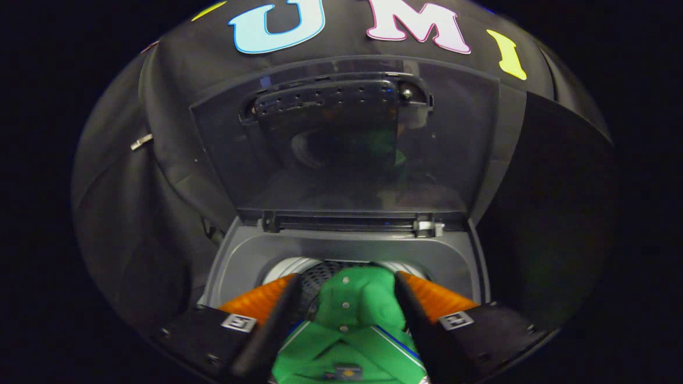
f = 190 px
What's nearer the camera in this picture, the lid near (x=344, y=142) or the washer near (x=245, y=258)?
The lid.
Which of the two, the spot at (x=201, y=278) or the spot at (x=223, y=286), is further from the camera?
The spot at (x=201, y=278).
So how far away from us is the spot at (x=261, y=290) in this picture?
10.6 cm.
